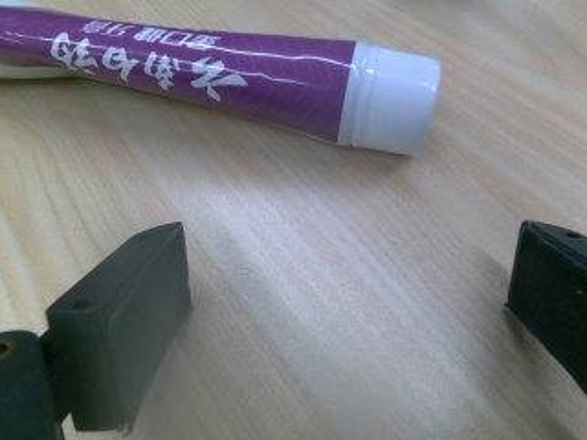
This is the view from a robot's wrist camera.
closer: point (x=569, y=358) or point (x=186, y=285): point (x=569, y=358)
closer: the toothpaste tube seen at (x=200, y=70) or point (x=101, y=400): point (x=101, y=400)
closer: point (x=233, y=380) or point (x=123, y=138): point (x=233, y=380)
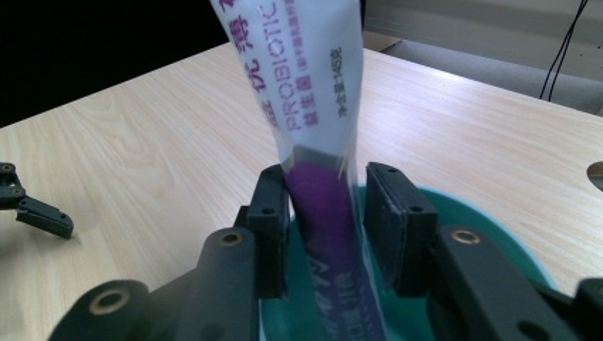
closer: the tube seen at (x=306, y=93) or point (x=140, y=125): the tube seen at (x=306, y=93)
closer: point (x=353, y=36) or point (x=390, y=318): point (x=353, y=36)
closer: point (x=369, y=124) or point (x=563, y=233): point (x=563, y=233)
